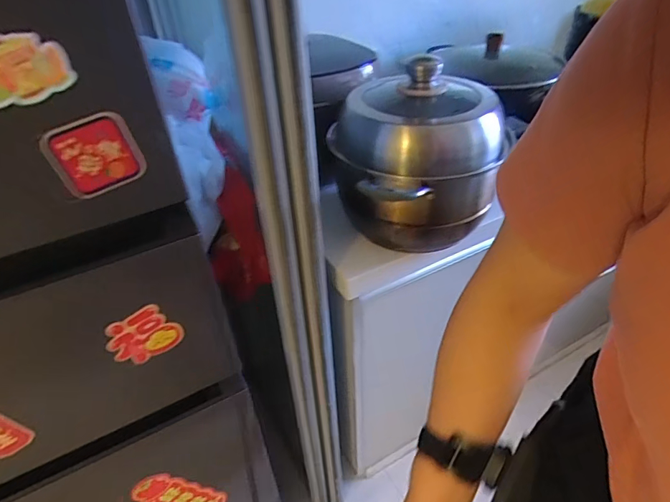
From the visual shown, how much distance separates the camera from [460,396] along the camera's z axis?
0.375 metres

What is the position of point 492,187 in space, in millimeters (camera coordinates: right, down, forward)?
(244, -98, 679)

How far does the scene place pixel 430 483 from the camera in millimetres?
393

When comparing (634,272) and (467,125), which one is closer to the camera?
(634,272)

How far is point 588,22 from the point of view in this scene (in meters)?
1.047

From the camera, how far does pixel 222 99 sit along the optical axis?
2.261 feet

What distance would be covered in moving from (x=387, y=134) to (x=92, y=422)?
68.0cm

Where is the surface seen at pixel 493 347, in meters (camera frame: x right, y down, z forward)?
(0.133, 0.081, 0.368)

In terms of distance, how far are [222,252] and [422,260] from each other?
13.53 inches

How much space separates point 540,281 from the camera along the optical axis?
32.6 centimetres

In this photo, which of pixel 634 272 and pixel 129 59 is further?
pixel 129 59

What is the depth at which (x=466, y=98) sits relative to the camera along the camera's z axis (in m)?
0.648

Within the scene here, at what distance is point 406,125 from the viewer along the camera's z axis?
2.046 feet

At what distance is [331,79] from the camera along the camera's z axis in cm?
76.9

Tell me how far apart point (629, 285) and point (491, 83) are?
0.741 m

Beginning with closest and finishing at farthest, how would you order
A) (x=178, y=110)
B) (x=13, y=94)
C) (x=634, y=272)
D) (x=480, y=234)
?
(x=634, y=272), (x=13, y=94), (x=178, y=110), (x=480, y=234)

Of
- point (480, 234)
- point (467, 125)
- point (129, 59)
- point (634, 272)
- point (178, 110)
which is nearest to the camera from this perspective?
point (634, 272)

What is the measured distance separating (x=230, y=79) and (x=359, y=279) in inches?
14.52

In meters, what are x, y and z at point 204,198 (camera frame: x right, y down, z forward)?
(-0.205, -0.083, 0.691)

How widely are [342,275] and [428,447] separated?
0.356 metres

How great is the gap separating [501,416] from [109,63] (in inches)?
17.90

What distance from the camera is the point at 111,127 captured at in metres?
0.382

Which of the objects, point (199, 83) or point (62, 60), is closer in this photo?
point (62, 60)
